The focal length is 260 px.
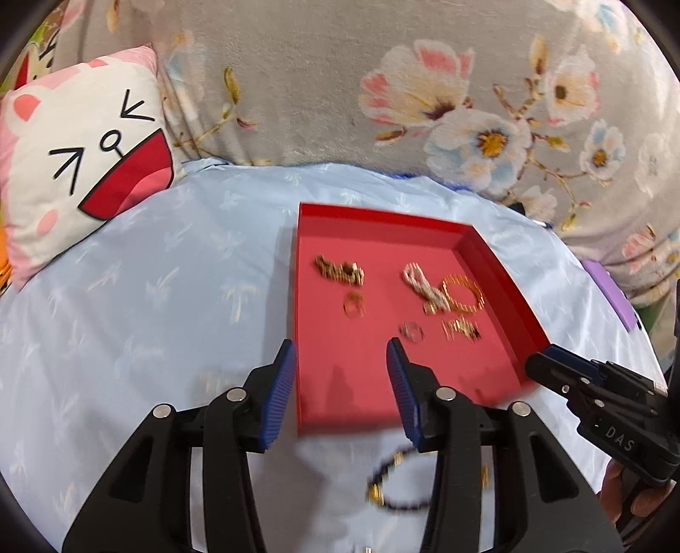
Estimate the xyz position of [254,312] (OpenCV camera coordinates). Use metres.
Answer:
(-0.079, 0.033, 0.229)

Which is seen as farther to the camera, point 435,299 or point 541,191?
point 541,191

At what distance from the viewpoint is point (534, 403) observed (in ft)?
0.64

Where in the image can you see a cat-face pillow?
(81, 162)

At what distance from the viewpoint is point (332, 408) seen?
17.8 centimetres

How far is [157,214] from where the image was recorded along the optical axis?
30.0cm

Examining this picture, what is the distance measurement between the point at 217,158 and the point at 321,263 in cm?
33.9

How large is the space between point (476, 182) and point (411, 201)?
0.661ft

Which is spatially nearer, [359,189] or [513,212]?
[359,189]

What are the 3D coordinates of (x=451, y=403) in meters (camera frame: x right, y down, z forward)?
(0.034, 0.039, 0.069)

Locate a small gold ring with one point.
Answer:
(354, 305)

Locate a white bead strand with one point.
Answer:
[425, 285]

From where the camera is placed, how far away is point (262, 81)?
0.33 m

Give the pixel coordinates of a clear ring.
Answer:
(411, 332)

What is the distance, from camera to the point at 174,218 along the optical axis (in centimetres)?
30.0

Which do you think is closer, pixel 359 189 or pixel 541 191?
pixel 359 189

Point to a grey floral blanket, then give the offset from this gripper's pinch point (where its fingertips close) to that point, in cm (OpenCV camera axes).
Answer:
[383,85], offset (6.9, -34.1, 20.4)

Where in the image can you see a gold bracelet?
[462, 294]

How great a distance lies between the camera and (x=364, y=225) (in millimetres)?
320

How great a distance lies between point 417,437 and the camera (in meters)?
0.06

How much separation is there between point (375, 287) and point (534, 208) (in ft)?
1.66

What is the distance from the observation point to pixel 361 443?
160 mm

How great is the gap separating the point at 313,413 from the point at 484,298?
9.81 inches
